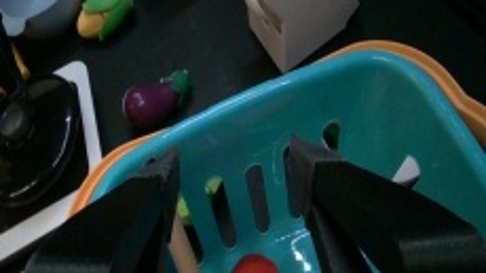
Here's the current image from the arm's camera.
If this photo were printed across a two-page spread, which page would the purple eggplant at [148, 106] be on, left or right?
left
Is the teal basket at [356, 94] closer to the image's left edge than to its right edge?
no
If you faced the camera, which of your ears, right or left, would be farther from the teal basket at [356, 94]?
right
